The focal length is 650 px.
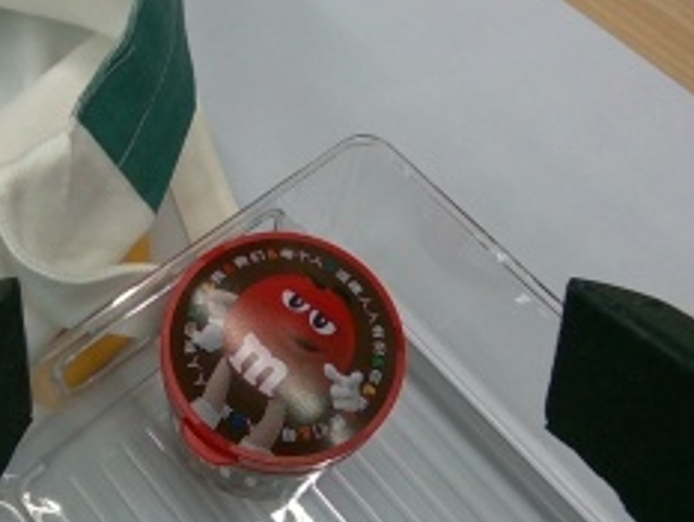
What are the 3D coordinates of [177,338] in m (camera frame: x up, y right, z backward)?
(-0.020, -0.044, -0.162)

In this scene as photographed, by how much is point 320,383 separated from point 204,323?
33mm

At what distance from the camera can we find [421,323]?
0.266 meters

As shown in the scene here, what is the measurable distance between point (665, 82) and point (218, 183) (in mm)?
234

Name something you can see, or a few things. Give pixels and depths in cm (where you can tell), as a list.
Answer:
- clear ribbed plastic tray (439,505)
- round red-lidded candy tub (284,347): 16.4 cm

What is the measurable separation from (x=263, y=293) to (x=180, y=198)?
0.114 m

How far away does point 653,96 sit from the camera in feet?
1.142

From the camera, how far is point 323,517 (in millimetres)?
224

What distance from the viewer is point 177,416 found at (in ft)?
0.539

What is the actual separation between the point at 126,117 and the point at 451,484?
0.550 ft

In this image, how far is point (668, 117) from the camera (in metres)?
0.344

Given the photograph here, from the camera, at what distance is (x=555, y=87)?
1.111ft

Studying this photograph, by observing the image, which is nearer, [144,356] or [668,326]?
[668,326]

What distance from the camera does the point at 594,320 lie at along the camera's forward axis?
0.310 ft

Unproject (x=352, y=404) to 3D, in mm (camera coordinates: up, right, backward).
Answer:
(-35, 1, -162)

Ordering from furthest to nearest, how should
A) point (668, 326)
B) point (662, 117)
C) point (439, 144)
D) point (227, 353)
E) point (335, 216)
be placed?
point (662, 117) > point (439, 144) > point (335, 216) > point (227, 353) > point (668, 326)

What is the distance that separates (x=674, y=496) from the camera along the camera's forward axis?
3.29 inches

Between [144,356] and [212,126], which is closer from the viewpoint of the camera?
[144,356]
